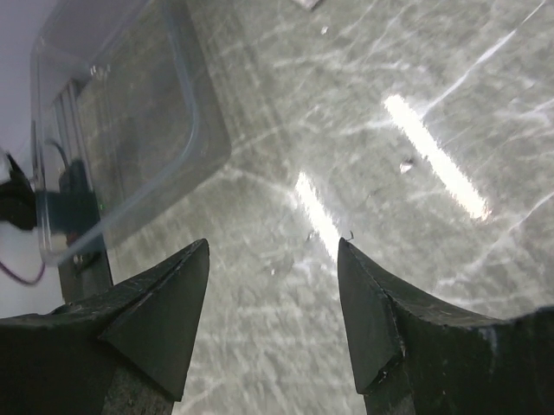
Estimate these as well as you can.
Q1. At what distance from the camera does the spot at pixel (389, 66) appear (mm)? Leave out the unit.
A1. 307

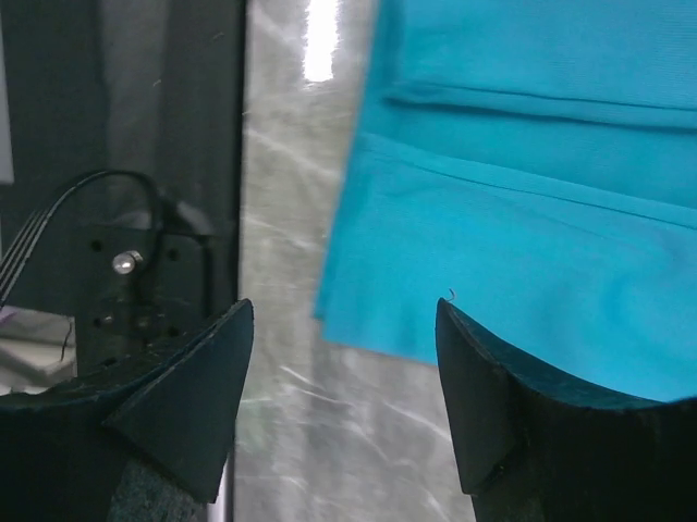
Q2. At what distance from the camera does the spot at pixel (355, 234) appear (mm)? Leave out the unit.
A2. 204

